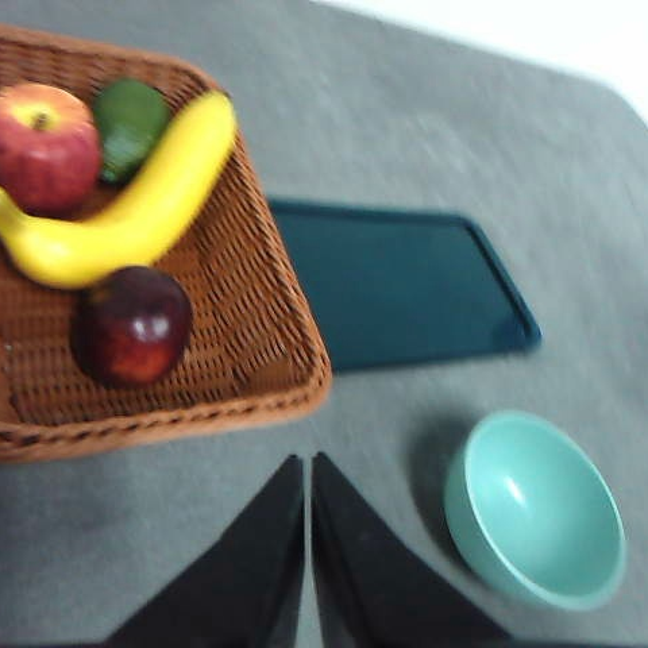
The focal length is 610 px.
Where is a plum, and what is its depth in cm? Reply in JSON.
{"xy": [132, 326], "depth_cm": 30.8}
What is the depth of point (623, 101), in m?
1.050
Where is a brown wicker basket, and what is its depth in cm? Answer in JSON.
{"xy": [273, 292], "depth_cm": 37.8}
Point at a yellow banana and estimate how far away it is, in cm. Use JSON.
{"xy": [116, 203], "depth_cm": 37.2}
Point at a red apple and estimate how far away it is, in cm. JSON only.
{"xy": [38, 143], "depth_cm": 33.2}
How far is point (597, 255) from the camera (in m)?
0.703
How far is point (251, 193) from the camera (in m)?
0.404
